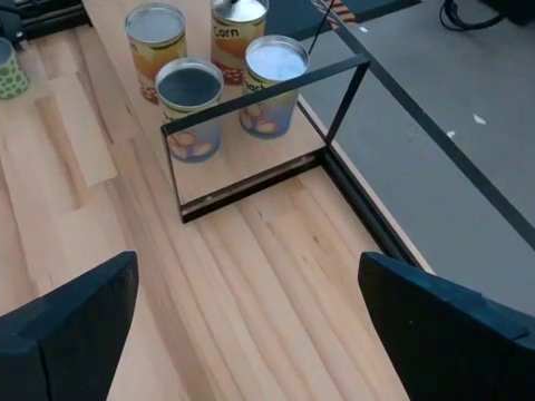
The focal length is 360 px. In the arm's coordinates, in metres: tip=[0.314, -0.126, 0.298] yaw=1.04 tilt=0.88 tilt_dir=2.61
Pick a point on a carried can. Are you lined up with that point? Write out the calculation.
Carried can: at (275, 55)
Spot straight below the gripper: (225, 366)
Gap right in the picture ≈ 0.050 m
Gap up in the picture ≈ 0.290 m
Picture right, in the arm's axes = (cos(yaw), sin(yaw)) = (cos(1.04), sin(1.04)) = (0.506, 0.862)
Picture up, in the arm's axes = (-sin(yaw), cos(yaw)) = (-0.862, 0.506)
Move = gap right × picture right + gap up × picture up = 0.050 × (0.506, 0.862) + 0.290 × (-0.862, 0.506) = (-0.225, 0.190) m
Target = tip + move = (0.314, -0.126) + (-0.225, 0.190) = (0.089, 0.064) m
Distance to move = √((-0.225)² + 0.190²) = 0.294 m
Lined up (within 0.02 m)? 0.294 ≥ 0.02, so no
